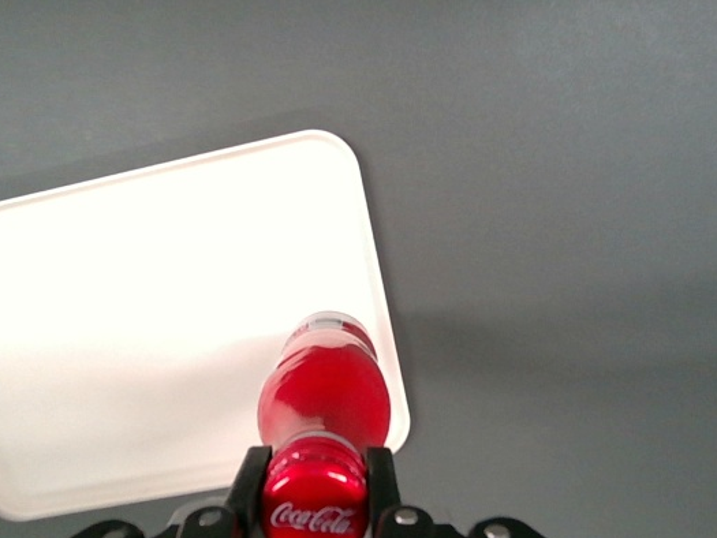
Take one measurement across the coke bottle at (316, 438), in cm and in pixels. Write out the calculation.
Physical size: about 4.2 cm
Edges: (261, 438), (385, 438)
Apparent size = 385 - 261 = 124 px
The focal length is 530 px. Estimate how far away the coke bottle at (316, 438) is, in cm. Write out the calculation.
Distance = focal length * physical size / apparent size = 530 * 4.2 / 124 = 18.0 cm
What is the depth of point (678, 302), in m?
0.41
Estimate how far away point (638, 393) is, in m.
0.42
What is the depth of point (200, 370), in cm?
43.2
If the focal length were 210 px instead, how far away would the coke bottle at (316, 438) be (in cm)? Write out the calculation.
Distance = focal length * physical size / apparent size = 210 * 4.2 / 124 = 7.1 cm
